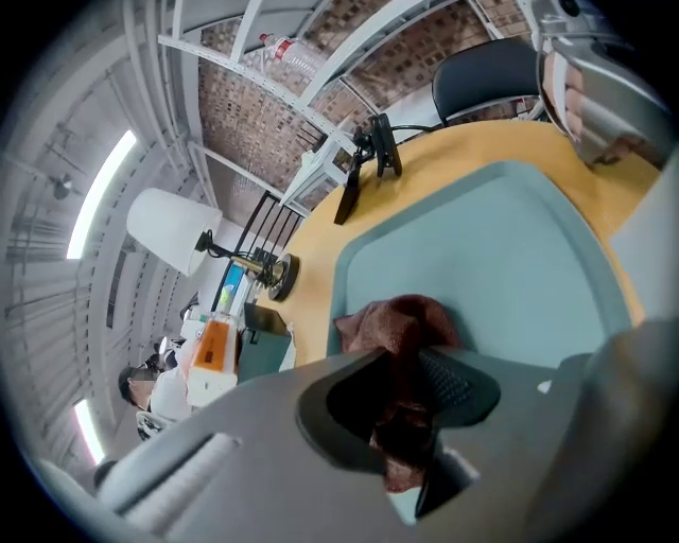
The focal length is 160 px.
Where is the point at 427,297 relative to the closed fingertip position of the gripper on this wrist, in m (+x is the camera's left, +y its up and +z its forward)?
(-0.063, 0.030, 0.015)

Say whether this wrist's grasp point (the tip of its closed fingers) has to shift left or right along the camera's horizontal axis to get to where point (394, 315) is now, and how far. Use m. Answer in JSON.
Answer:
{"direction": "right", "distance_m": 0.031}

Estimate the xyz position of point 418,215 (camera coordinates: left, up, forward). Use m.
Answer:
(-0.085, 0.060, 0.165)

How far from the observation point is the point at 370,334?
12.0 centimetres

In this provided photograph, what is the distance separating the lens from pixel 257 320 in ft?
0.853

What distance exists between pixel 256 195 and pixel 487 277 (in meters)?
3.628

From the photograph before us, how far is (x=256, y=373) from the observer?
0.733ft

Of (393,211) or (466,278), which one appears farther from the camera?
(393,211)

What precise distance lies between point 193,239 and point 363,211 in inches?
12.22

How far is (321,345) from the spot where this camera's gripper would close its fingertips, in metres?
0.114

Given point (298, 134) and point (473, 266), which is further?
point (298, 134)

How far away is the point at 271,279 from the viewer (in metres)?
0.360

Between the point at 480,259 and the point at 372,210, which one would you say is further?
the point at 372,210

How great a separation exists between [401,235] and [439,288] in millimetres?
78

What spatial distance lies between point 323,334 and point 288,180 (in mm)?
2566

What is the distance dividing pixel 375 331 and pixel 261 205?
303.3 centimetres

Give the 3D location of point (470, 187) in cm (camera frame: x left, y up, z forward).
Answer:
(-12.7, 8.2, 12.4)

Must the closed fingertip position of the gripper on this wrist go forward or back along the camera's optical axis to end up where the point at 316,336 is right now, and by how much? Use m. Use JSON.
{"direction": "forward", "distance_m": 0.112}

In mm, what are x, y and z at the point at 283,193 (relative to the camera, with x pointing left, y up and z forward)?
(990, 1287, 2472)

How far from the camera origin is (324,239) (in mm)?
331

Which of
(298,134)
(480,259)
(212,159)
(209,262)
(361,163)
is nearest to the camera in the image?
(480,259)

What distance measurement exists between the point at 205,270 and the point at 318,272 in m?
4.523

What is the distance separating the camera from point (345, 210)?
0.865 feet

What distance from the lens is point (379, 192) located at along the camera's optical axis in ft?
0.812

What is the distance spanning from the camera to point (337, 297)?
20.7cm

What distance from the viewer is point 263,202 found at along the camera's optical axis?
2504mm

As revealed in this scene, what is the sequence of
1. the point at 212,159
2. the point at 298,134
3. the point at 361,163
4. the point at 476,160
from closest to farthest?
the point at 476,160 → the point at 361,163 → the point at 298,134 → the point at 212,159
